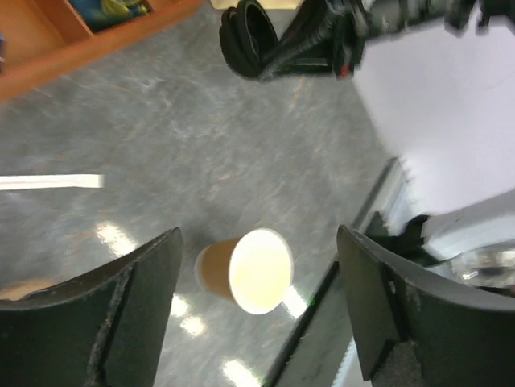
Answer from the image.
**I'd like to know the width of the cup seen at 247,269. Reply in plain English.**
105 millimeters wide.

